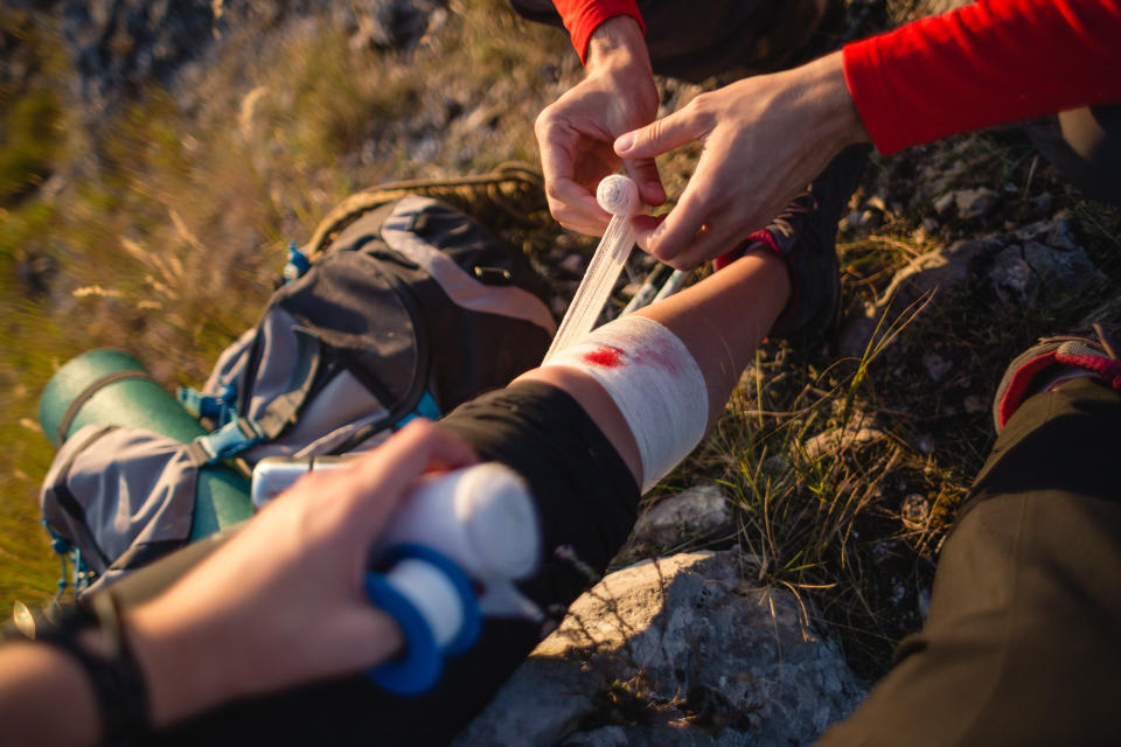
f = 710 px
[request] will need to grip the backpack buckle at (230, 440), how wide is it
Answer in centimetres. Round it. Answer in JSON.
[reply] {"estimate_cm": 3}
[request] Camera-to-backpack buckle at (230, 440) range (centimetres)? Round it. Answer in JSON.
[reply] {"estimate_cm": 67}
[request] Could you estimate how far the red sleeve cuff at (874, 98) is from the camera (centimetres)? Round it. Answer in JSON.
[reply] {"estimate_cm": 44}
